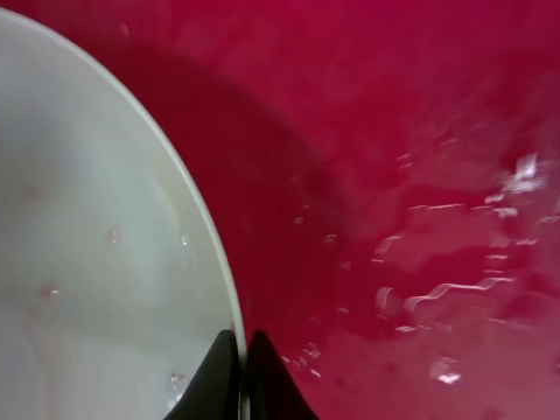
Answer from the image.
**Range to point (246, 216)?**
13.6 cm

**Which is further off, point (418, 376) or point (46, 268)?**
point (418, 376)

**Point (19, 317) and point (482, 399): which of them is farther from the lens?**
point (482, 399)

**I want to know how far point (221, 175) is from the camera.**
13.3 cm

**Along the viewing direction, how far away is point (525, 358)?**
14.8 cm

**how far is point (19, 317) from point (246, 216) in real life**
9.0 cm

